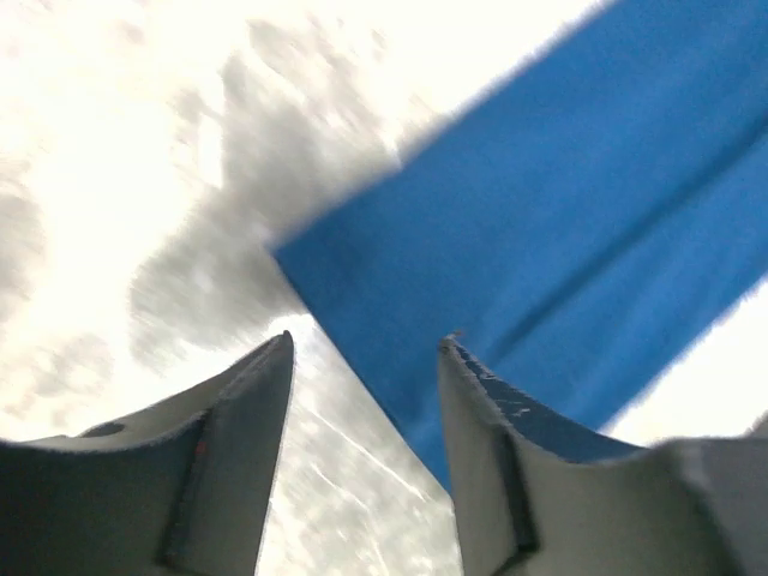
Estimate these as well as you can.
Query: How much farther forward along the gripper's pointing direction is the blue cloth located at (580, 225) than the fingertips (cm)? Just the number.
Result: 10.6
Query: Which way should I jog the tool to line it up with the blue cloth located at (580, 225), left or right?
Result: right
